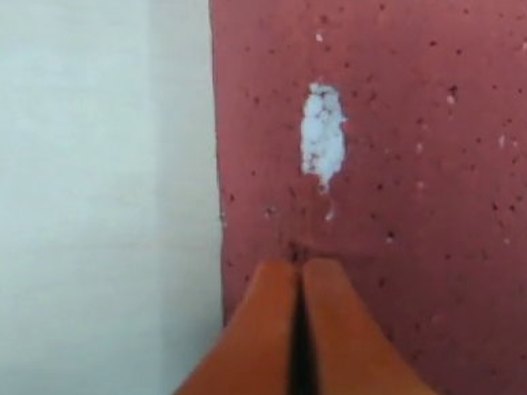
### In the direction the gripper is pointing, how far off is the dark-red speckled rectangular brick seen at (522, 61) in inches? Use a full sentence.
In the pointing direction, the distance still to close between the jaws and the dark-red speckled rectangular brick seen at (522, 61) is 1.5 in.

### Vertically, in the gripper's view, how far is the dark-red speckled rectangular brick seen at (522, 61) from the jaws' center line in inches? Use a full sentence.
From the hand camera's perspective, the dark-red speckled rectangular brick seen at (522, 61) is offset from the gripper centerline by 1.4 in up.

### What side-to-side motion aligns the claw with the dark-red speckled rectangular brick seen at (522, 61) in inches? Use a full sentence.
To be in line with the dark-red speckled rectangular brick seen at (522, 61), the fingertips should slide 1.9 in to the right.

